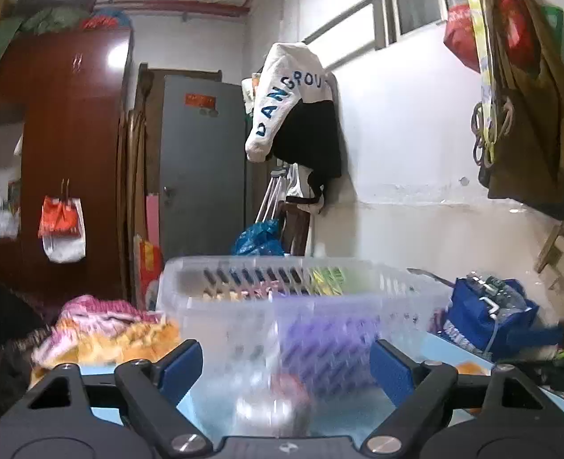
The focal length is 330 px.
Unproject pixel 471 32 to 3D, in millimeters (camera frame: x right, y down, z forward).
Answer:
(477, -527, 645)

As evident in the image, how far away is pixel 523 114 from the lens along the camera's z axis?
1.751ft

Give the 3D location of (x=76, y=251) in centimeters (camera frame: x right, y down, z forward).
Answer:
(-142.3, 11.5, 198.9)

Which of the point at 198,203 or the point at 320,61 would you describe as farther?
the point at 198,203

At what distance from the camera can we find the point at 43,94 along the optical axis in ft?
5.993

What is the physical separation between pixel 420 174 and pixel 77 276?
2244mm

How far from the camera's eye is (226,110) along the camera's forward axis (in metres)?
2.731

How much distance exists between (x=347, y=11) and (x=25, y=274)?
8.380ft

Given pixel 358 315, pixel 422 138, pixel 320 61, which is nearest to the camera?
pixel 358 315

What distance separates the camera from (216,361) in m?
0.252

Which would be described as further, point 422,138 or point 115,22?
point 115,22

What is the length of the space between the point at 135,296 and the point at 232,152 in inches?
56.22

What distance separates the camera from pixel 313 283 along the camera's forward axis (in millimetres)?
456

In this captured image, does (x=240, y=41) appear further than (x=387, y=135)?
Yes

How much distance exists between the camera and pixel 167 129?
2534 mm

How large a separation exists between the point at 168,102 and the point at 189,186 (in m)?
0.742

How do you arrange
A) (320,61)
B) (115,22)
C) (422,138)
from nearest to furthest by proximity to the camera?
(422,138) < (320,61) < (115,22)

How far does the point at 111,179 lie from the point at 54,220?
505mm

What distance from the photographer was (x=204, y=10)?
2.607m

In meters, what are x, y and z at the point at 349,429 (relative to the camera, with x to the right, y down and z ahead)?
(0.063, 0.184, 0.264)

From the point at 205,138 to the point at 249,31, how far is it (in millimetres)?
1178

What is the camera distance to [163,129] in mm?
2522

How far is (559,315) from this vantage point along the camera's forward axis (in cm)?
61.1
